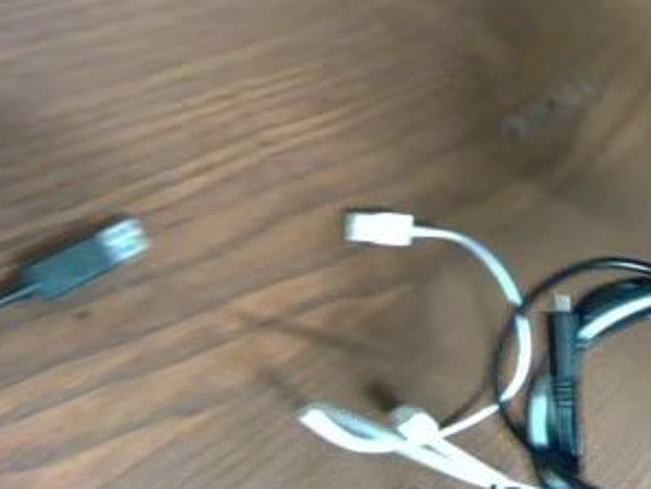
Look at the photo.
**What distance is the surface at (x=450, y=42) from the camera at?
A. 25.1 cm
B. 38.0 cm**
B.

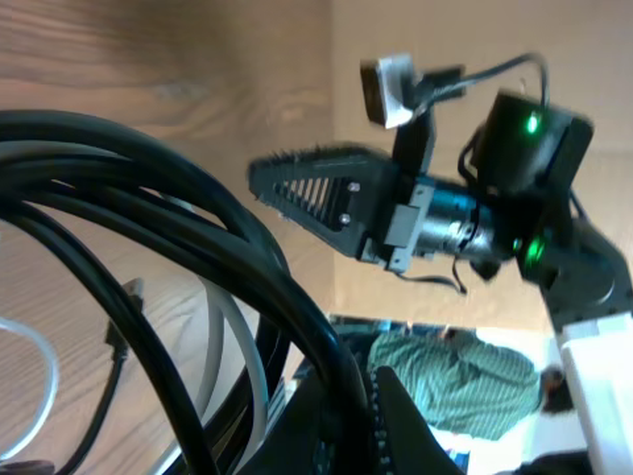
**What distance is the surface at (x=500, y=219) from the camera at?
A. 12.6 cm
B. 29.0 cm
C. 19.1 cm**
B.

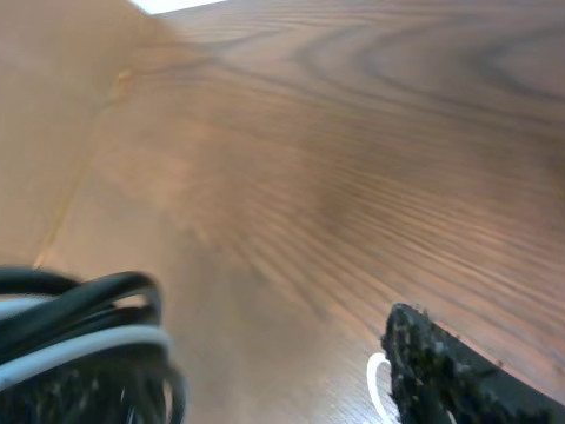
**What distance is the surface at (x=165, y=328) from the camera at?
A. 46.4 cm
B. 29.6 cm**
A.

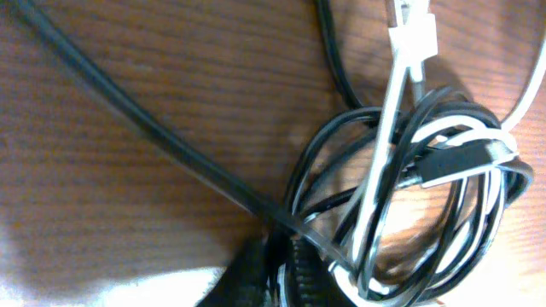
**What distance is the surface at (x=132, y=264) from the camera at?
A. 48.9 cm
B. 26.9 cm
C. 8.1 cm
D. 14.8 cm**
C.

